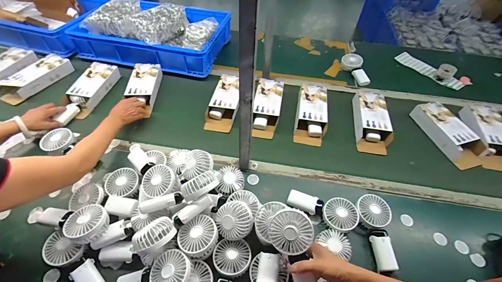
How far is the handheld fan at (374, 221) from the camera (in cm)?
65.7
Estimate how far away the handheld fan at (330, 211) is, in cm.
68.4
